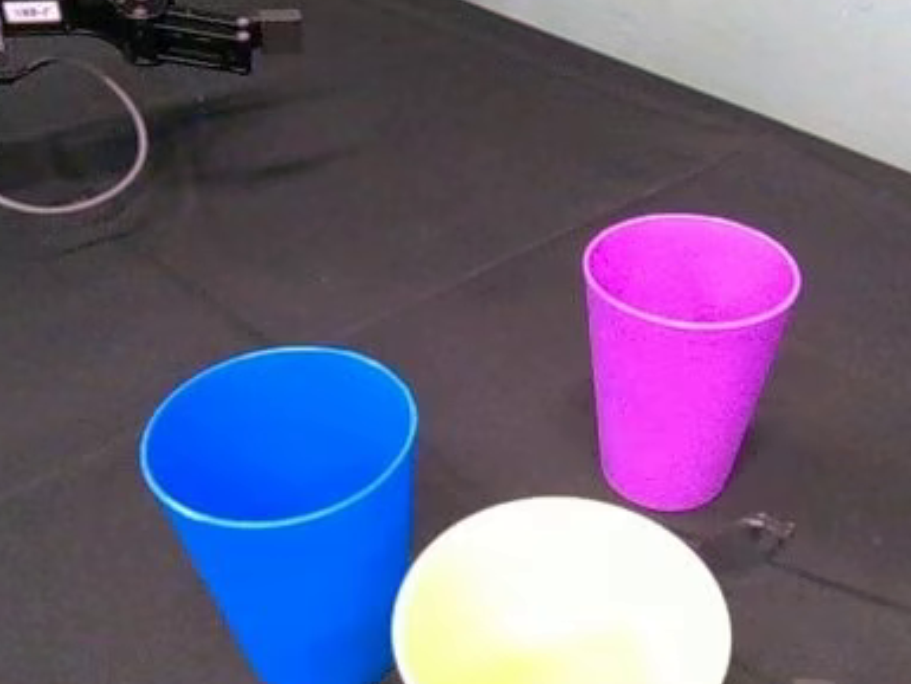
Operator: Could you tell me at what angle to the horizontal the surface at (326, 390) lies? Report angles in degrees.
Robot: 87 deg.
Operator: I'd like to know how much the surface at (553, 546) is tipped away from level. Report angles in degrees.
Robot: 76 deg.
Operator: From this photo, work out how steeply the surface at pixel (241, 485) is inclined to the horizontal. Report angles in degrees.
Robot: 84 deg.
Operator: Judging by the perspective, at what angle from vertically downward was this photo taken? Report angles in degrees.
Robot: 54 deg.
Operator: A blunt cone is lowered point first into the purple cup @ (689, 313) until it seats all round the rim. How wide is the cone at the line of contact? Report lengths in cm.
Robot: 6 cm.
